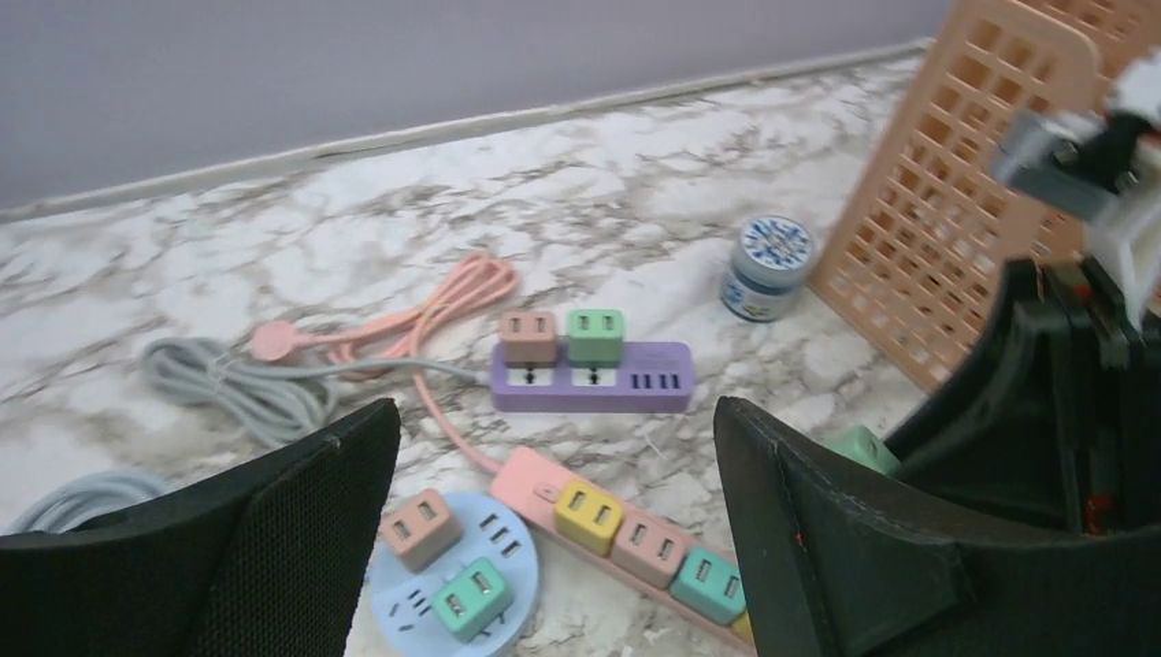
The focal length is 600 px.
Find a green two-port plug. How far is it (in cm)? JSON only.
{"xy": [473, 598], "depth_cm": 32.9}
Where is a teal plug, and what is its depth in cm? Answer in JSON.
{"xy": [707, 585], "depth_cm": 33.7}
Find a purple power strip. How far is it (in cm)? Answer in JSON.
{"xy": [646, 386], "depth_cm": 46.0}
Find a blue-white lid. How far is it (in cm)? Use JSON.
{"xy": [775, 249], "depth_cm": 48.4}
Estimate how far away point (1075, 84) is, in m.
0.310
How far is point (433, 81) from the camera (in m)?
0.638
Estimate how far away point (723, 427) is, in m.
0.142
